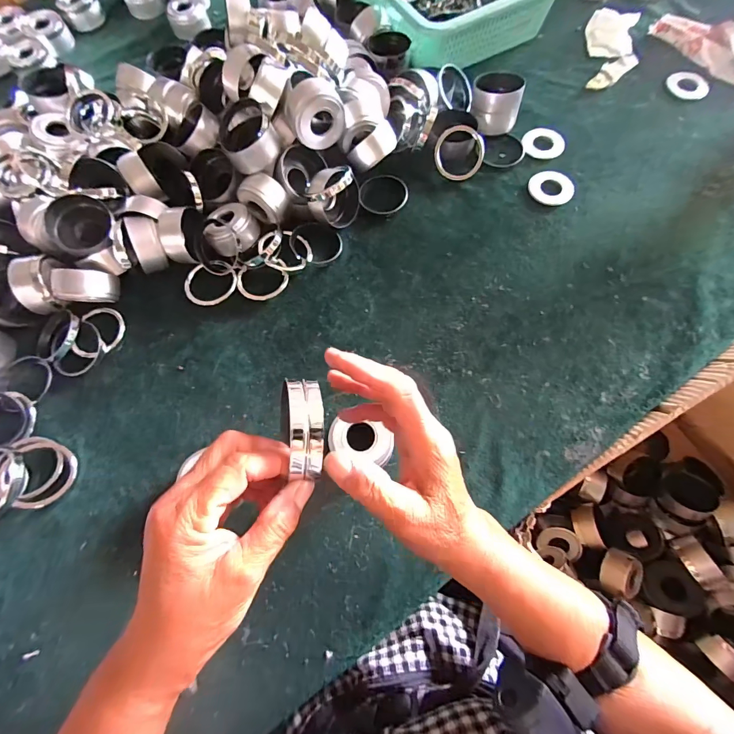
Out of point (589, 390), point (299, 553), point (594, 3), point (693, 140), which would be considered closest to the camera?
point (299, 553)

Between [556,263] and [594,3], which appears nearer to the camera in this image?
[556,263]

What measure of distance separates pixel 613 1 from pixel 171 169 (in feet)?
2.553

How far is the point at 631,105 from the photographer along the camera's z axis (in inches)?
21.43

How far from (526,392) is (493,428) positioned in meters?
0.058

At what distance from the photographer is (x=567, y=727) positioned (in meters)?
0.224

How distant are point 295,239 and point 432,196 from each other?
201mm

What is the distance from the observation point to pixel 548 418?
0.405 metres

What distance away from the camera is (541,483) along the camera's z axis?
381mm

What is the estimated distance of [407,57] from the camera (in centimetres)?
56.4

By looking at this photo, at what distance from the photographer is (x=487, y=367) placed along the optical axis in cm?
42.8

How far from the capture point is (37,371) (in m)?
0.462

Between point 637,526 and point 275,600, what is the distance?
585mm

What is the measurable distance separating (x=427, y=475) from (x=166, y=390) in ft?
1.174

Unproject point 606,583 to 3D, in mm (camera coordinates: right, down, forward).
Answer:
(354, 320, 544)

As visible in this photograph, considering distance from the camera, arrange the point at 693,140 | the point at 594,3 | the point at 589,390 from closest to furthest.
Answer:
the point at 589,390
the point at 693,140
the point at 594,3

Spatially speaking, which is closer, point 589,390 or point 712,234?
point 589,390

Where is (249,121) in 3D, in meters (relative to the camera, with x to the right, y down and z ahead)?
(-0.148, -0.309, 0.464)

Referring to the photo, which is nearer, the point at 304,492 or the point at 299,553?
the point at 304,492

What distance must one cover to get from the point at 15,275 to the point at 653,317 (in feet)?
2.438

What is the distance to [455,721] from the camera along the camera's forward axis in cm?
26.0

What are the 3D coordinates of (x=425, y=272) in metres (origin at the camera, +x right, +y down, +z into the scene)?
(0.076, -0.124, 0.481)

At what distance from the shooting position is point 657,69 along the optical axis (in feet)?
1.855
